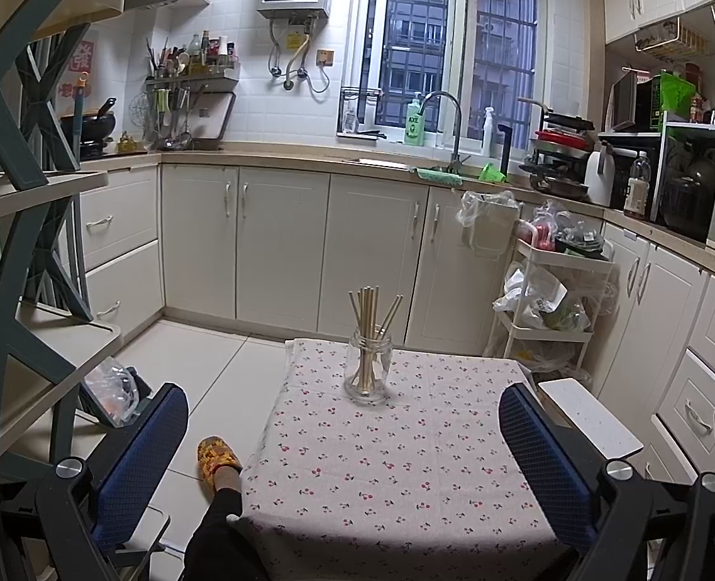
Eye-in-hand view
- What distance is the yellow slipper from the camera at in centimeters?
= 96.5
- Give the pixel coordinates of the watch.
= Can't see any watch.
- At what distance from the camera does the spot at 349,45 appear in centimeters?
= 174.6
